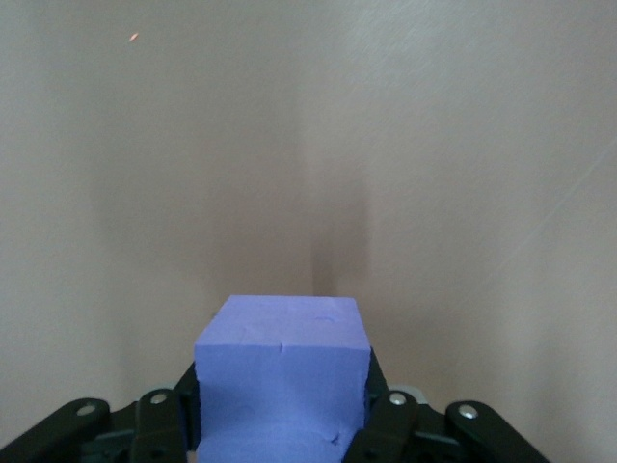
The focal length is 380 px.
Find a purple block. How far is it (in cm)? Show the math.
Position in the image: (281, 361)
Edges: (198, 379), (365, 379)
Span in pixels = 365 − 198 = 167 px
Real span ≈ 5.6 cm
Distance = focal length × real span / span in pixels = 380 × 5.6 / 167 = 12.7 cm
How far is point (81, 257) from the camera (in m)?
0.214
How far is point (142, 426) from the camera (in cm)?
9.6
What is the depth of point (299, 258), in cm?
20.9
